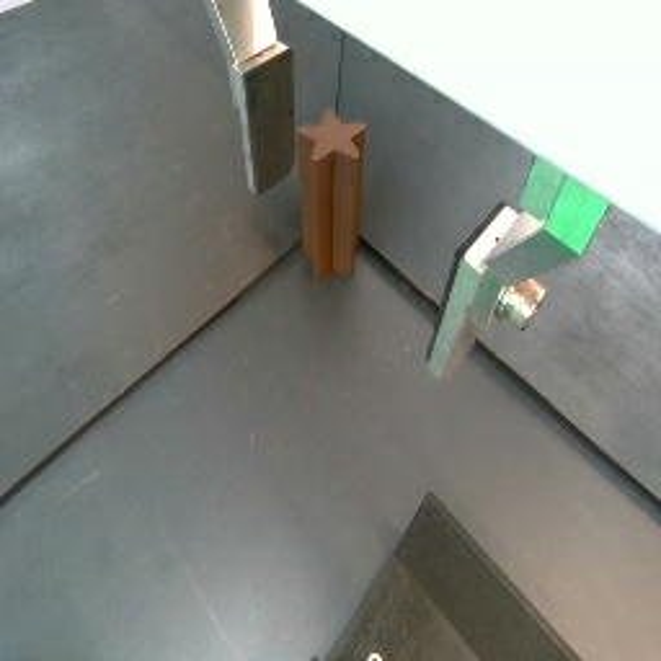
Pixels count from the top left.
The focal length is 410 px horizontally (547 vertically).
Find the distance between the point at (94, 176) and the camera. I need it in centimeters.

30.2 centimetres

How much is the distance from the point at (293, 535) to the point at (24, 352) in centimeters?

21.3 centimetres

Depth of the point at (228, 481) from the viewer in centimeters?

29.4 centimetres

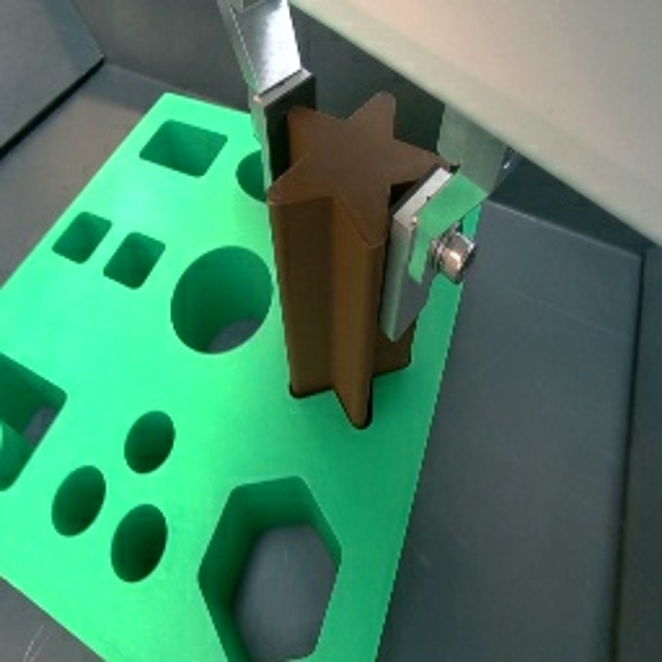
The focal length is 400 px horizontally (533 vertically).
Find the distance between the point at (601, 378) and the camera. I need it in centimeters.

22.9 centimetres

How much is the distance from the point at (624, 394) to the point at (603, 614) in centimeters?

9.3 centimetres

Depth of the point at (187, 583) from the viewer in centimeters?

14.8 centimetres

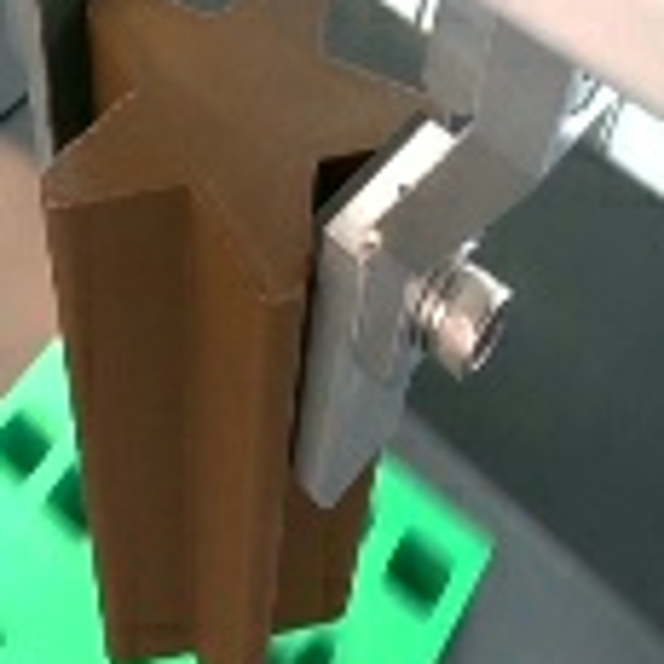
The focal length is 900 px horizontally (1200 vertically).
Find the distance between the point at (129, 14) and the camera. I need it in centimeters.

14.0 centimetres

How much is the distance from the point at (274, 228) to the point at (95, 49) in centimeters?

4.9 centimetres

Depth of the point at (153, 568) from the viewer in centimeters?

15.9 centimetres

